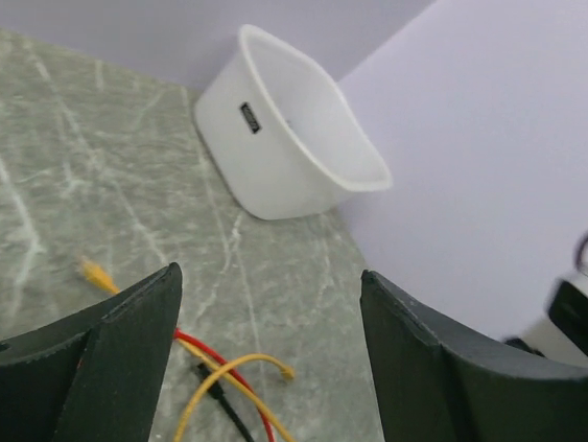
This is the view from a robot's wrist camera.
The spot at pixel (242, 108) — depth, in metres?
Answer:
0.557 metres
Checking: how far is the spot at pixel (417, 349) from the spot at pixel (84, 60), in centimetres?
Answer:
56.1 centimetres
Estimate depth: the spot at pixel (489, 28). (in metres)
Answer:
0.753 metres
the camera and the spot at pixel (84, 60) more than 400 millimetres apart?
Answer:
yes
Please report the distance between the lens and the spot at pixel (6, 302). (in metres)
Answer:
0.298 metres
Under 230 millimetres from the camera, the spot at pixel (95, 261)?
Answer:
no
